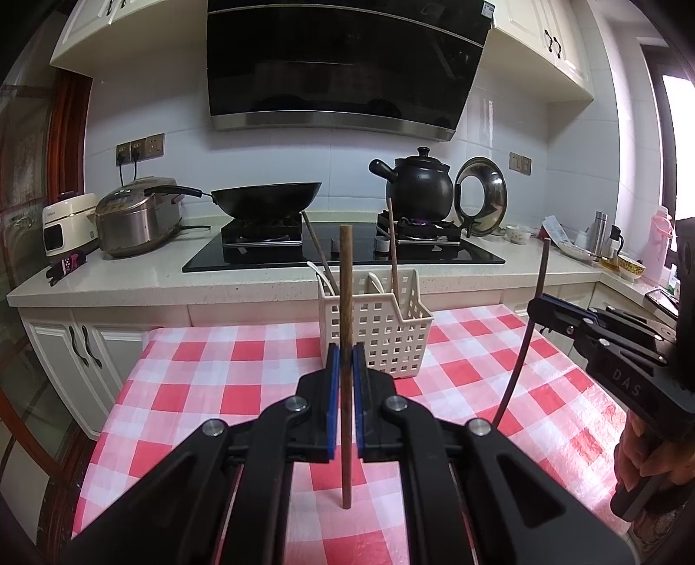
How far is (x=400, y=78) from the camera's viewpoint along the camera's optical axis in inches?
26.94

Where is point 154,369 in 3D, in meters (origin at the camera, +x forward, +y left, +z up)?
(0.349, 0.321, -0.139)

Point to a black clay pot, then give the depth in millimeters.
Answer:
[419, 189], 693 millimeters

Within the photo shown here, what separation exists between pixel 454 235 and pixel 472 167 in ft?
1.202

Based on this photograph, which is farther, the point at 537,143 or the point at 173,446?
the point at 537,143

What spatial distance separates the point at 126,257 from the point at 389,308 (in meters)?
0.760

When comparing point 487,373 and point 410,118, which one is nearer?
point 487,373

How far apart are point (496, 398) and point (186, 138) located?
1.209 m

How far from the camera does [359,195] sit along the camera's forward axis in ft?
3.353

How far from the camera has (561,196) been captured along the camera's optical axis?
1.042 meters

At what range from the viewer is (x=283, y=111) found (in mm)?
741

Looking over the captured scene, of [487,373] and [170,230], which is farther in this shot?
[170,230]

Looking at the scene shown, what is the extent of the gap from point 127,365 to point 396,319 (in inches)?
26.34

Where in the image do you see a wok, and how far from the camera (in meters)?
[267, 200], 0.598 meters

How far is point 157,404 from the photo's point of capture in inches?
11.21

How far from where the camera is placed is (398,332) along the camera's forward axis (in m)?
0.340

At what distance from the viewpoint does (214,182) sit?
88.5 centimetres

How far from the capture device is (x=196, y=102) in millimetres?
733

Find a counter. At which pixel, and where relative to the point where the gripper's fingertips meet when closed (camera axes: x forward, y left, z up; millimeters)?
(130, 278), offset (320, 475, 51)

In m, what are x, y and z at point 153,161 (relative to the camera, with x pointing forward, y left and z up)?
(0.782, 0.773, 0.500)

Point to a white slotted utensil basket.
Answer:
(387, 339)

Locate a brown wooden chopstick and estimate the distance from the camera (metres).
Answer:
(346, 304), 0.123 metres
